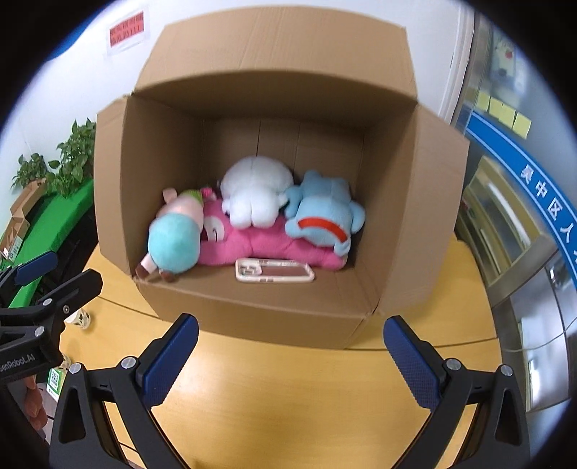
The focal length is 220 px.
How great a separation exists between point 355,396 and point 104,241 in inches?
24.40

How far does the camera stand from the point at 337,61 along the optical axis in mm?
202

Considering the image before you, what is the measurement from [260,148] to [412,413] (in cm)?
73.8

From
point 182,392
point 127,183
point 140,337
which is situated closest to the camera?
point 127,183

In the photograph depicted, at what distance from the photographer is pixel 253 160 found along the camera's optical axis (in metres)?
0.442

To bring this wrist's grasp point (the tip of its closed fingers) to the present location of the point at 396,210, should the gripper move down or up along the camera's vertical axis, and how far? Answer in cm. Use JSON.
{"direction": "up", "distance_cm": 9.4}

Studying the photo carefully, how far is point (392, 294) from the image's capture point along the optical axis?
12.35 inches

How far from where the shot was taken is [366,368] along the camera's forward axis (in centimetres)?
41.3

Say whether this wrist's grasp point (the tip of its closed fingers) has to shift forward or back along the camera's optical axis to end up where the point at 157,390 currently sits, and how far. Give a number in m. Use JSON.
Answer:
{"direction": "back", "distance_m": 0.067}

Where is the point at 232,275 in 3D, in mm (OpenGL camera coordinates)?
(-105, -47, -393)

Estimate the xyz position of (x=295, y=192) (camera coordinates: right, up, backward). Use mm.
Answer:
(10, 120, -455)

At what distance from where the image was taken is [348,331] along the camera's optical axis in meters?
0.363

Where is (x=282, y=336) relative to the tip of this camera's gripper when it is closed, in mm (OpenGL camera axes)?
(-16, -129, -273)

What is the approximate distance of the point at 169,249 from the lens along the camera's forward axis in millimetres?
319

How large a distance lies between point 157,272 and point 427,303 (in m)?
0.647

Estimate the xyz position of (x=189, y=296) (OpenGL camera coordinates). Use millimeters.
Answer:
(-166, -76, -334)

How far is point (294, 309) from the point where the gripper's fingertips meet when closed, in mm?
207

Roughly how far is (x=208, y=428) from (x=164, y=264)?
0.336 meters

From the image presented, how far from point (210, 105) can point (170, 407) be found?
2.106 ft

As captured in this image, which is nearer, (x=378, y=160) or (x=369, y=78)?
(x=369, y=78)

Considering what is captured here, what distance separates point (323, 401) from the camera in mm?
368

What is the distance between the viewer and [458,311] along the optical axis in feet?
1.616

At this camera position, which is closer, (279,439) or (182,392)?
(279,439)

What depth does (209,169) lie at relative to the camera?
55.0cm

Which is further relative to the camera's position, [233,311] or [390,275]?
[233,311]

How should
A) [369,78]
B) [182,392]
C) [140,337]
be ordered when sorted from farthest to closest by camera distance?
[140,337] > [182,392] > [369,78]

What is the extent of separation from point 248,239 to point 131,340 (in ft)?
1.276
